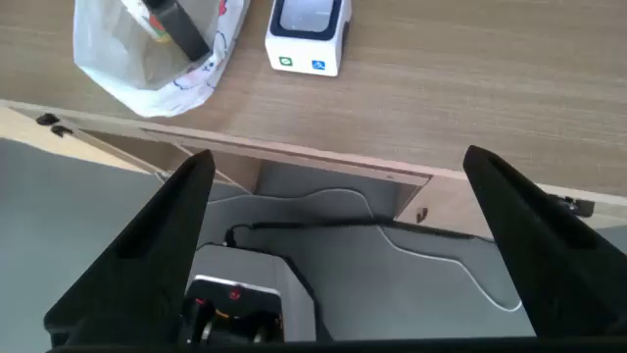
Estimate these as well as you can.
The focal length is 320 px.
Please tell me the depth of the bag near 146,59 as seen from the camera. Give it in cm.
47.8
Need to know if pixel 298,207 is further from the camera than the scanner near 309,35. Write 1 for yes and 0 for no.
1
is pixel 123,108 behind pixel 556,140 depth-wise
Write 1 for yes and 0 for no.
1
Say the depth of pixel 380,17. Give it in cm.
45.6
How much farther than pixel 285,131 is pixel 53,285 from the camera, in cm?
73.9
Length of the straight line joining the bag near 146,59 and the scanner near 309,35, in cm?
26.0
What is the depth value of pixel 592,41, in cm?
40.5
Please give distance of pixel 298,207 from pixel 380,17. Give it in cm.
76.5
